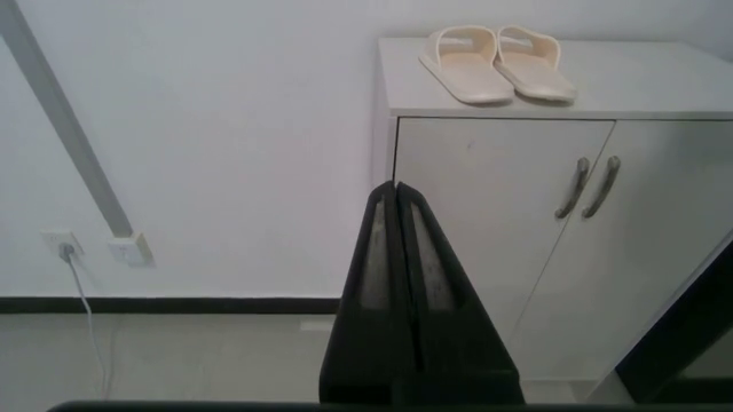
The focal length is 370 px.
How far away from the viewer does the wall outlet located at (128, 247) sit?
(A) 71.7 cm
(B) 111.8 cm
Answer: A
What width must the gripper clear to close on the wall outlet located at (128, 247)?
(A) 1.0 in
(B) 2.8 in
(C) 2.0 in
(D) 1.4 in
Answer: B
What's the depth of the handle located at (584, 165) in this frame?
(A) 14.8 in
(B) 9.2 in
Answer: A
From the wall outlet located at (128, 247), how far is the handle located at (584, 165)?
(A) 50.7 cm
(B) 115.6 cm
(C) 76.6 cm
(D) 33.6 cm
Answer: C
